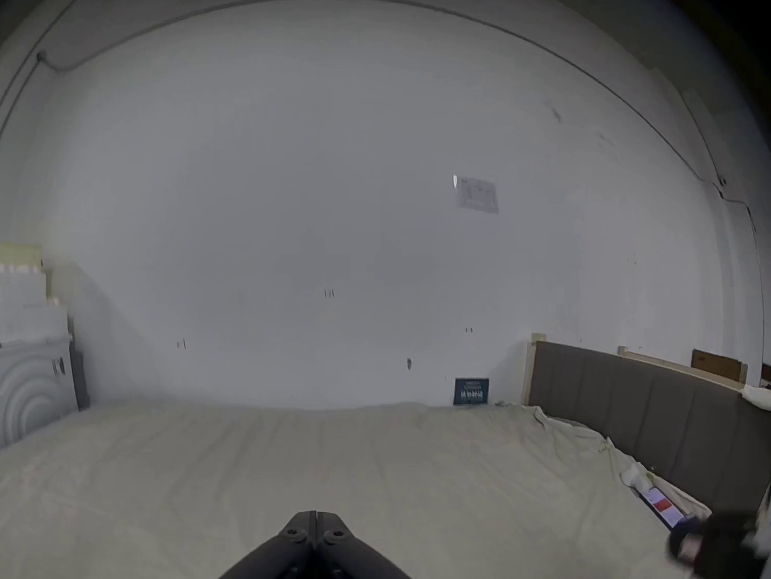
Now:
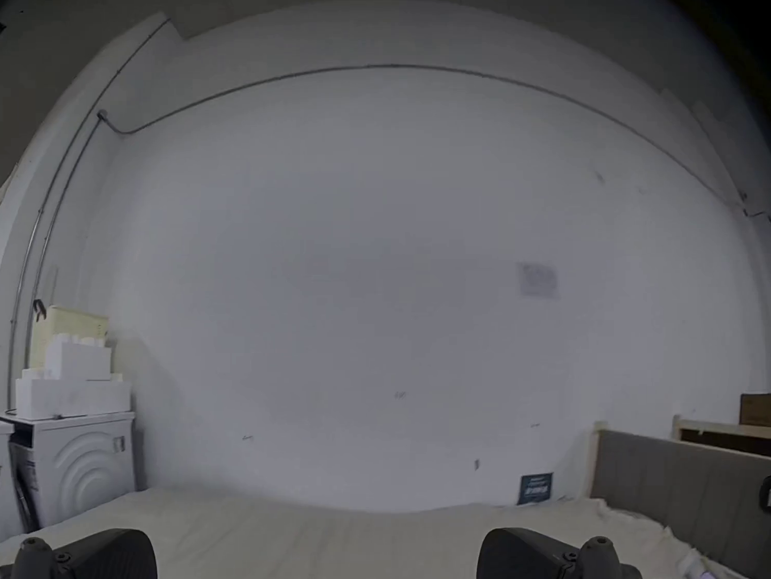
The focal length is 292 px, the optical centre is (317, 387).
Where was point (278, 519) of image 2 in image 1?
[211, 418]
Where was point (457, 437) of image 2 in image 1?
[388, 336]
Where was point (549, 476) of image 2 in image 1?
[485, 382]
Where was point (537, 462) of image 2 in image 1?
[471, 368]
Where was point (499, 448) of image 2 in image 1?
[431, 350]
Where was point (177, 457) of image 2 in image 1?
[115, 374]
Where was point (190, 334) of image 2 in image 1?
[123, 248]
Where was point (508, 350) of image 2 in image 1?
[441, 254]
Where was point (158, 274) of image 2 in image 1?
[92, 195]
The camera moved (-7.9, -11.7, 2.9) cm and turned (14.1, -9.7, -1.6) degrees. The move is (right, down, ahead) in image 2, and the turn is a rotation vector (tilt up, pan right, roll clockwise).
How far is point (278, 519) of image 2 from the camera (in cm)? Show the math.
Match in image 1: (211, 418)
Lens distortion: too large to triangulate
Estimated depth ≈ 97.1 cm
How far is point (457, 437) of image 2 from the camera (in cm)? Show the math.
Match in image 1: (388, 336)
Lens distortion: too large to triangulate
Estimated depth ≈ 107.1 cm
